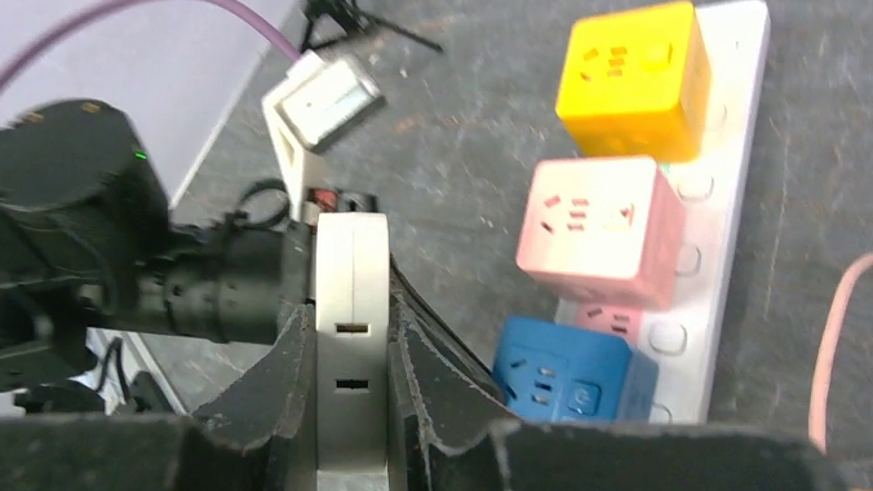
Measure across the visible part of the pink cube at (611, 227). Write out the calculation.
Physical size ≈ 7.8 cm
Edges: (526, 214), (681, 239)
Apparent size = √((681 − 526)² + (239 − 214)²) = 157 px
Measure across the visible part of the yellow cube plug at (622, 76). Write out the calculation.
Physical size ≈ 7.3 cm
Edges: (563, 72), (709, 84)
Apparent size = √((709 − 563)² + (84 − 72)²) = 146 px
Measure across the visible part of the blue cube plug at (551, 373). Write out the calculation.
Physical size ≈ 7.4 cm
Edges: (495, 362), (652, 394)
Apparent size = √((652 − 495)² + (394 − 362)²) = 160 px
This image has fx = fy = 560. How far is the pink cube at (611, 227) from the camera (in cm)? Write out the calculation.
Distance from the camera = focal length × physical size ÷ apparent size = 560 × 7.8 ÷ 157 = 27.8 cm
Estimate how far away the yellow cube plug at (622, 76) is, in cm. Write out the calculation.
Distance from the camera = focal length × physical size ÷ apparent size = 560 × 7.3 ÷ 146 = 28.0 cm
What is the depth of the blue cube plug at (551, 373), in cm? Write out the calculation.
Distance from the camera = focal length × physical size ÷ apparent size = 560 × 7.4 ÷ 160 = 25.9 cm
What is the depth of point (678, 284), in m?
0.283
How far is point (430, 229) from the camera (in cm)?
43.1
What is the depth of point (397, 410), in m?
0.083
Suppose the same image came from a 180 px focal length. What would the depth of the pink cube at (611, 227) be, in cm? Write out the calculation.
Distance from the camera = focal length × physical size ÷ apparent size = 180 × 7.8 ÷ 157 = 8.9 cm
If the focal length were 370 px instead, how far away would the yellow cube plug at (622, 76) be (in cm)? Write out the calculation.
Distance from the camera = focal length × physical size ÷ apparent size = 370 × 7.3 ÷ 146 = 18.5 cm
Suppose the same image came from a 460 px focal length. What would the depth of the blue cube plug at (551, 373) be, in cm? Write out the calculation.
Distance from the camera = focal length × physical size ÷ apparent size = 460 × 7.4 ÷ 160 = 21.3 cm
